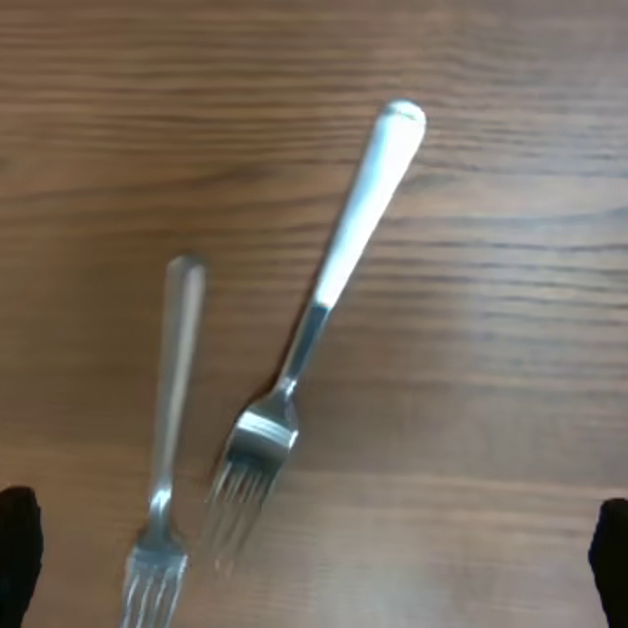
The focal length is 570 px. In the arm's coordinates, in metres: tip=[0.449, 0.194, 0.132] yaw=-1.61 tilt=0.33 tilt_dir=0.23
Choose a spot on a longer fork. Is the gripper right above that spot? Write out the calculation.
Longer fork: pixel (321, 323)
Where the gripper would land: (347, 353)
Gap right in the image ≈ -0.010 m
Gap up in the image ≈ 0.012 m
Image right, in the arm's axes = (cos(yaw), sin(yaw)) = (cos(-1.61), sin(-1.61)) = (-0.039, -0.999)
Image up, in the arm's axes = (-sin(yaw), cos(yaw)) = (0.999, -0.039)
Move = gap right · image right + gap up · image up = -0.010 · (-0.039, -0.999) + 0.012 · (0.999, -0.039) = (0.012, 0.010) m
Goal = tip + move = (0.449, 0.194) + (0.012, 0.010) = (0.461, 0.204) m
Length of the move = √(0.012² + 0.010²) = 0.016 m
Lined up (within 0.02 m)? 0.016 < 0.02, so yes
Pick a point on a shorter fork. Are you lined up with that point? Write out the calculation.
Shorter fork: pixel (173, 419)
Where the gripper would land: (347, 353)
Gap right in the image ≈ -0.073 m
Gap up in the image ≈ -0.031 m
Image right, in the arm's axes = (cos(yaw), sin(yaw)) = (cos(-1.61), sin(-1.61)) = (-0.039, -0.999)
Image up, in the arm's axes = (-sin(yaw), cos(yaw)) = (0.999, -0.039)
Move = gap right · image right + gap up · image up = -0.073 · (-0.039, -0.999) + (-0.031) · (0.999, -0.039) = (-0.028, 0.074) m
Goal = tip + move = (0.449, 0.194) + (-0.028, 0.074) = (0.421, 0.268) m
Length of the move = √((-0.028)² + 0.074²) = 0.079 m
Lined up (within 0.02 m)? 0.079 ≥ 0.02, so no
